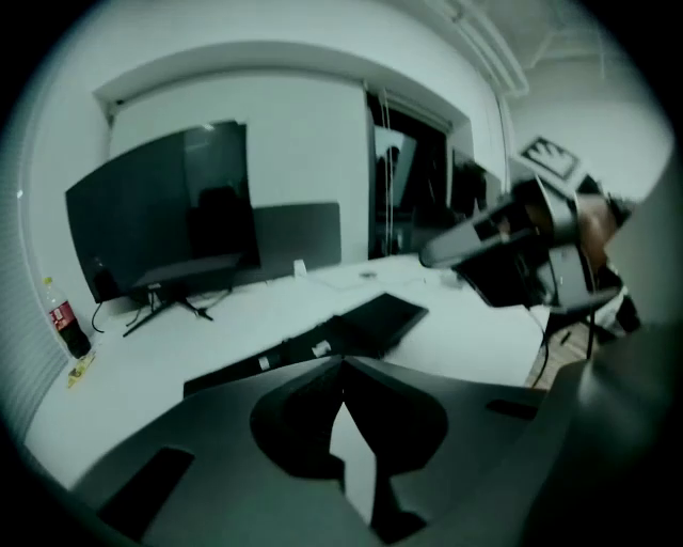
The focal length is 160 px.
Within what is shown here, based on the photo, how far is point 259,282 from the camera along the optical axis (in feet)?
1.646

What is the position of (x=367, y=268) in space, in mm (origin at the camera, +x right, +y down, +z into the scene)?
(104, -26, 636)

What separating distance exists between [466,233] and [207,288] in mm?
633

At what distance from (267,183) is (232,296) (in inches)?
18.20

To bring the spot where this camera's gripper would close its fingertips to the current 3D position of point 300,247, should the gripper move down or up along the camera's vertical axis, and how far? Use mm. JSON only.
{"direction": "up", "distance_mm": 144}

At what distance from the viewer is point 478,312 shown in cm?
32.6

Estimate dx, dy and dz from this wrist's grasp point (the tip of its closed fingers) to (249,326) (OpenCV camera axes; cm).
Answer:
(-20.5, 5.6, 19.9)

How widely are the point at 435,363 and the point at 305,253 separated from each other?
46.2cm

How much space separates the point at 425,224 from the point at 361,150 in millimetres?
486

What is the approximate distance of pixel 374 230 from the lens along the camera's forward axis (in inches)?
37.12

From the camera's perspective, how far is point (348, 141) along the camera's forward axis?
2.104 ft

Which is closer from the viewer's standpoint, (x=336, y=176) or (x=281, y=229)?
(x=281, y=229)

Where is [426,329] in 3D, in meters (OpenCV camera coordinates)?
(0.169, 0.108, 0.290)

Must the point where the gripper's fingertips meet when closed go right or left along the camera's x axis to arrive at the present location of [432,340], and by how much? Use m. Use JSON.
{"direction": "right", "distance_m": 0.159}

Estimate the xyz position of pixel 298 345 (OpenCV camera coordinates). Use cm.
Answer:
(-6.8, 11.1, 23.7)

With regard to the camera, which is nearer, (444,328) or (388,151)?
(444,328)

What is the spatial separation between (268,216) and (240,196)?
13.8 cm

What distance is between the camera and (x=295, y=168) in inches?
23.41

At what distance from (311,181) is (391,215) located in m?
0.584

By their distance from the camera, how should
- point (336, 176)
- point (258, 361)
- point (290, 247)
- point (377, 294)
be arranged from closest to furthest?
point (258, 361), point (377, 294), point (290, 247), point (336, 176)

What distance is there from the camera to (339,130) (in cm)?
60.7

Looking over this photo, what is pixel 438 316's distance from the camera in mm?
326

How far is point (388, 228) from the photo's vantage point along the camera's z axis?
3.362 ft

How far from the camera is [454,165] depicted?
1.436 ft

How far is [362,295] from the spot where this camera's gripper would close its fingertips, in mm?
331

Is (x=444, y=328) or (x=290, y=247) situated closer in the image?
(x=444, y=328)

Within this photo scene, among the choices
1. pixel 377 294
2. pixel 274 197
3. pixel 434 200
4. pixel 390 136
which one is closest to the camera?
pixel 377 294
